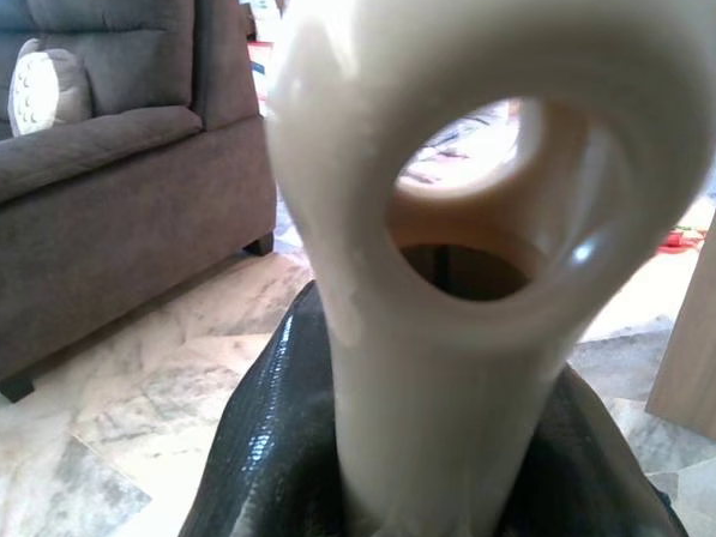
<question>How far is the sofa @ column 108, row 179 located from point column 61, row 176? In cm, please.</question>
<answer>8.2cm</answer>
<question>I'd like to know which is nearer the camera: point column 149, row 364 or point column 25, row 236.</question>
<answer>point column 25, row 236</answer>
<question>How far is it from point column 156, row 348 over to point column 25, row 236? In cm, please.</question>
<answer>36.9cm</answer>
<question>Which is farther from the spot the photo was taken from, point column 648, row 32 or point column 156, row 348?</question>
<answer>point column 156, row 348</answer>
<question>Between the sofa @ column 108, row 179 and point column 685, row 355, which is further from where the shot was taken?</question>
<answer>the sofa @ column 108, row 179</answer>
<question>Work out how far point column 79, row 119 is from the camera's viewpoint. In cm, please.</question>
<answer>104.7cm</answer>
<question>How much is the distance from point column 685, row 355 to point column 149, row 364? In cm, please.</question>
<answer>102.6cm</answer>
